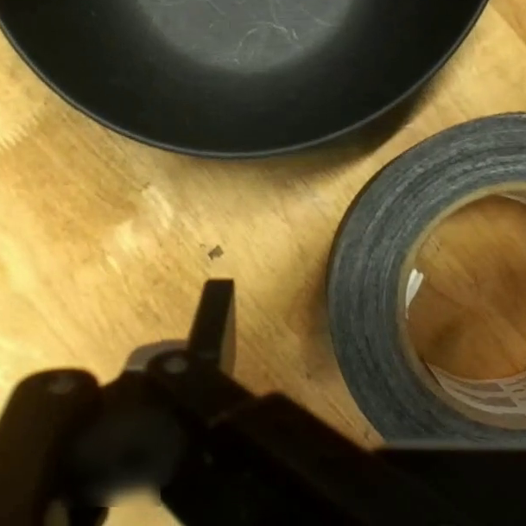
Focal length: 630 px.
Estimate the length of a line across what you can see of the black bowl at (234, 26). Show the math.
Physical size ≈ 14.2 cm
Edge pixels: (3, 30), (468, 30)
Size in the image = 468 - 3 = 465 px
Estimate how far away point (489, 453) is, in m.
0.097
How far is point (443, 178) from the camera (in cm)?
21.0
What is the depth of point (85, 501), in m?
0.109
